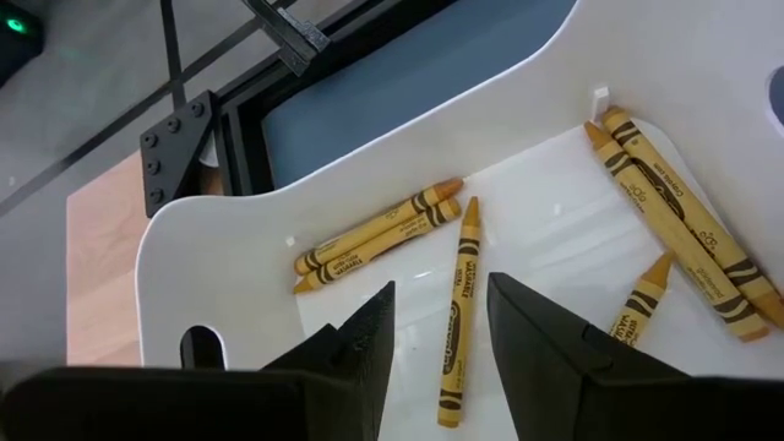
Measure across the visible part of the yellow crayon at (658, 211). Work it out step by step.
Real size ≈ 9.1 cm
Edge pixels: (588, 122), (757, 338)
Size in pixels = √((757 - 588)² + (338 - 122)²) = 274 px
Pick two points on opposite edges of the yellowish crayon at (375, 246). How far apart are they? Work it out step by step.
Real size ≈ 8.9 cm
Edge pixels: (294, 289), (457, 204)
Size in pixels = √((457 - 294)² + (289 - 204)²) = 184 px
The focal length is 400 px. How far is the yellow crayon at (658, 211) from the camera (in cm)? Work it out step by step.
Distance from the camera = focal length × real size / size in pixels = 400 × 9.1 / 274 = 13.3 cm
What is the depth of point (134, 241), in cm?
26.8
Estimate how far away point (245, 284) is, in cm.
17.2
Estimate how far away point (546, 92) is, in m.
0.14
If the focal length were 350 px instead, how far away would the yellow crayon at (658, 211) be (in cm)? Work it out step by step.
Distance from the camera = focal length × real size / size in pixels = 350 × 9.1 / 274 = 11.6 cm
